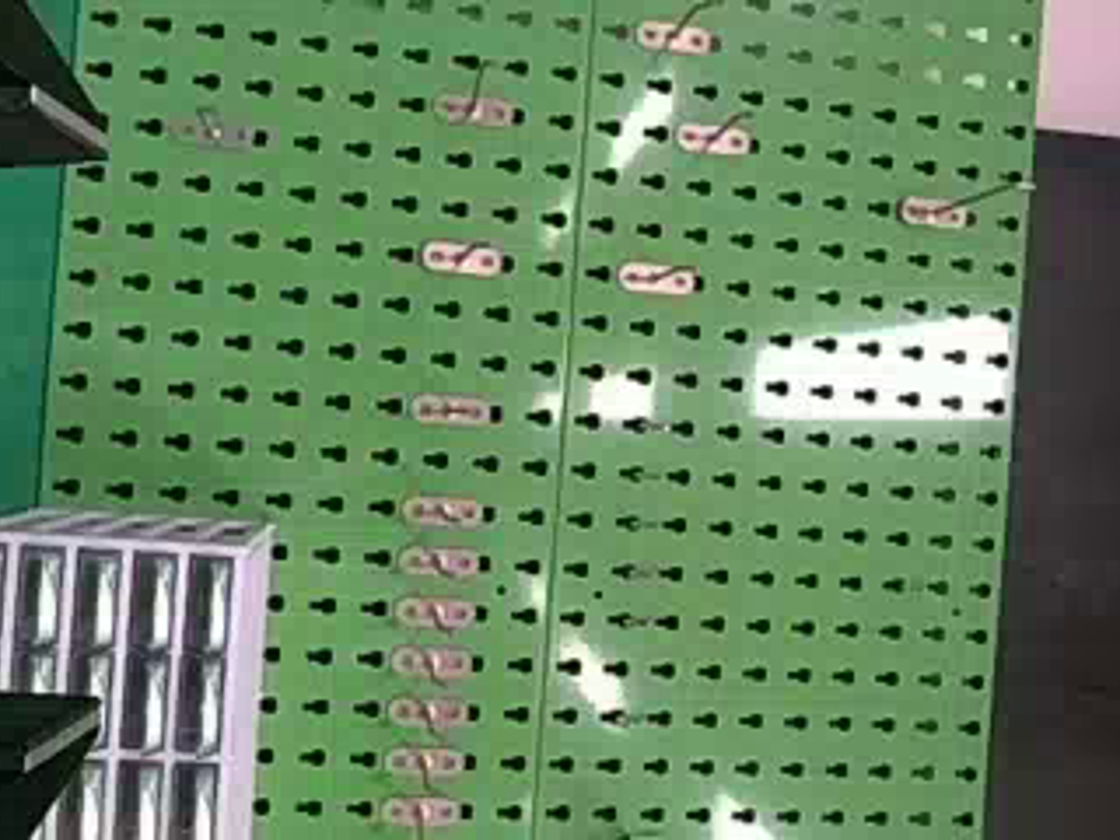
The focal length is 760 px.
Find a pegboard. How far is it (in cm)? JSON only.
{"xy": [722, 446], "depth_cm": 77.6}
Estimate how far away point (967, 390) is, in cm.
80.4
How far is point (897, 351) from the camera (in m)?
0.80
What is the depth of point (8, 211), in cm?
61.3
